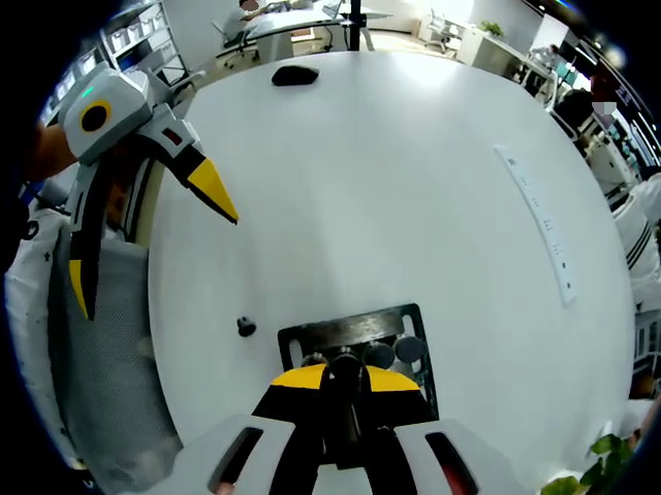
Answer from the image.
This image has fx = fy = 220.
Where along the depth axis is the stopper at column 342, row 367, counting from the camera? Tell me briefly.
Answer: Looks like 12.4 centimetres.
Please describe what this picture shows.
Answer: The picture shows a white table in an office, viewed through a wide-angle lens, with two yellow-tipped grippers, a dark metal rack holding black cylindrical pieces, a small dark object, a black computer mouse and a long white strip.
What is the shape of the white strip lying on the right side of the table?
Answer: The strip is long, narrow and roughly rectangular.
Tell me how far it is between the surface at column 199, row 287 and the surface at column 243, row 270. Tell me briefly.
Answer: Estimated: 5.9 centimetres.
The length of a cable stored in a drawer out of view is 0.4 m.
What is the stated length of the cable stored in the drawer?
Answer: 0.4 m
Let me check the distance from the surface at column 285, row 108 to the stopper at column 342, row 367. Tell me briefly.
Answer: Estimated: 38.1 centimetres.
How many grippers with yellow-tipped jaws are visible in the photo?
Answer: Two grippers with yellow-tipped jaws are visible.
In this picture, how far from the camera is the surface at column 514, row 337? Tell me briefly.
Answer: I'd estimate 19.3 centimetres.
